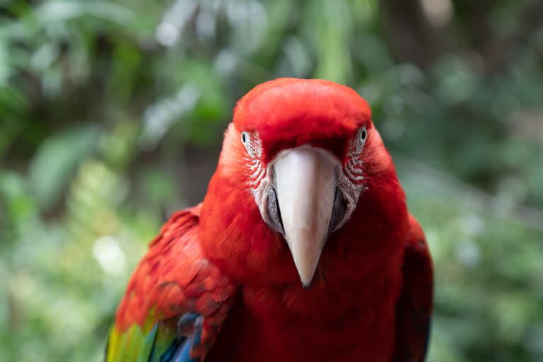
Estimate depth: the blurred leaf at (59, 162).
124.6 centimetres.

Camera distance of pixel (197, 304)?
61.3 centimetres.

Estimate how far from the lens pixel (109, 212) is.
105.7 centimetres.

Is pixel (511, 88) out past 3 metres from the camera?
No.

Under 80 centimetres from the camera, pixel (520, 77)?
No.

